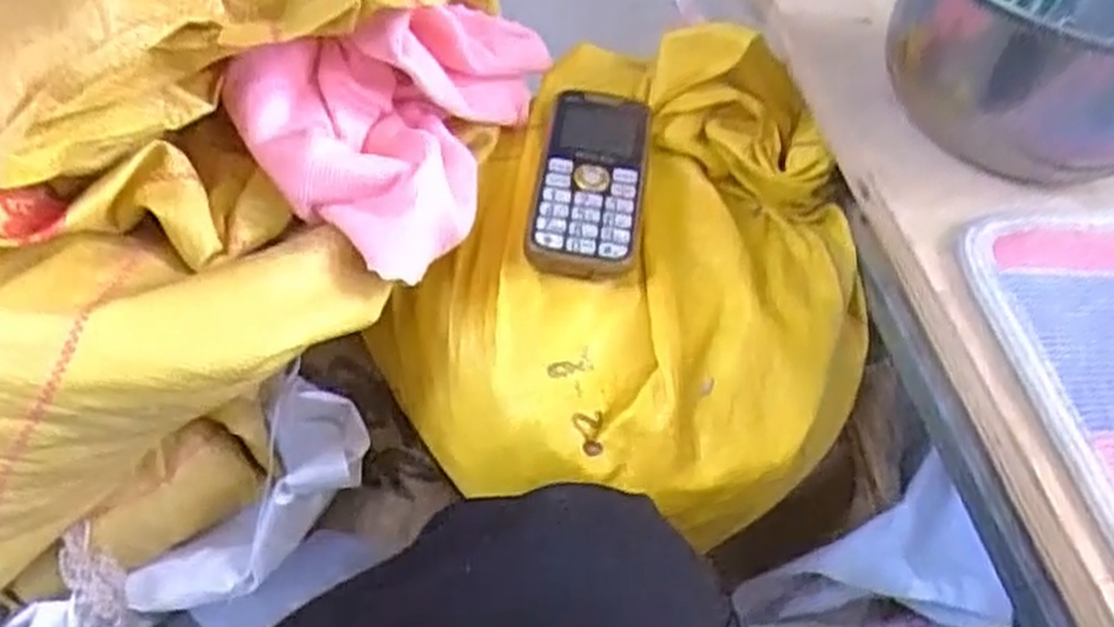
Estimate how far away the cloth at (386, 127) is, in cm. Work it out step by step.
Edges: (225, 69), (546, 69)
Actual size across the line of sight ≈ 16.9 cm
Size in the image = 546 - 225 = 321 px
Focal length ≈ 910 px
Depth = focal length × actual size / size in the image = 910 × 16.9 / 321 = 47.9 cm
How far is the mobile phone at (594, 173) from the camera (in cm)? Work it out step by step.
Edges: (600, 92), (576, 277)
Actual size across the line of sight ≈ 10.3 cm
Size in the image = √((600 - 576)² + (277 - 92)²) = 187 px
Depth = focal length × actual size / size in the image = 910 × 10.3 / 187 = 50.1 cm
